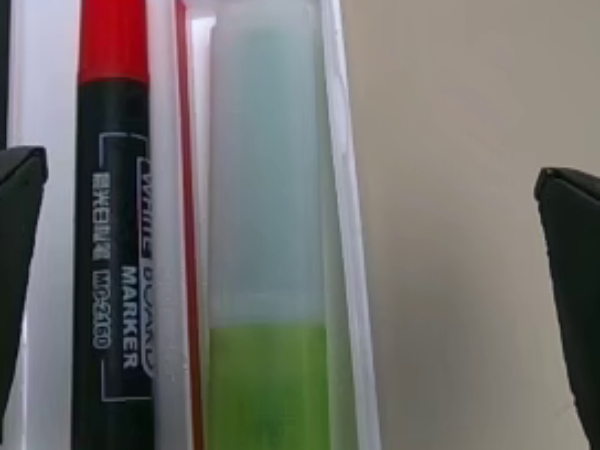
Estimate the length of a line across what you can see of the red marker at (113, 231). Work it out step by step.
True size ≈ 1.7 cm
Opposite edges: (76, 231), (153, 231)
Size in the image = 153 - 76 = 77 px
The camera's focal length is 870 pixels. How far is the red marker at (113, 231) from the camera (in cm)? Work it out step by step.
Depth = focal length × true size / size in the image = 870 × 1.7 / 77 = 19.2 cm
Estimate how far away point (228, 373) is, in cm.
18.4
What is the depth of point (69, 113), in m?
0.217
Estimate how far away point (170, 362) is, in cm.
19.4
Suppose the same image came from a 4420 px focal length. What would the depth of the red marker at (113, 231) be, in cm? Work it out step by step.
Depth = focal length × true size / size in the image = 4420 × 1.7 / 77 = 97.6 cm
